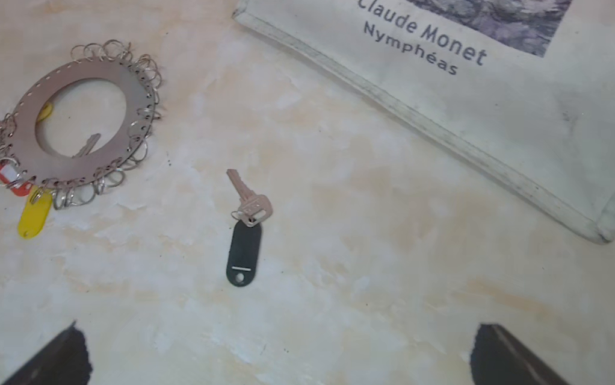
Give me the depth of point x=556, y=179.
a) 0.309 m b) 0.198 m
a) 0.309 m
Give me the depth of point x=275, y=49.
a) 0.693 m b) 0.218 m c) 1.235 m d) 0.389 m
d) 0.389 m
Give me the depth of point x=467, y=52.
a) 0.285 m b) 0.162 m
a) 0.285 m
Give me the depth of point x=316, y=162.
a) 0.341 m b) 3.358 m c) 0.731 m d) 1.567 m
a) 0.341 m
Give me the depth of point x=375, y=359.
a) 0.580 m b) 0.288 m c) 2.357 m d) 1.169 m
b) 0.288 m
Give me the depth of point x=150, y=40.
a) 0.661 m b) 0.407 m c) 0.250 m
b) 0.407 m
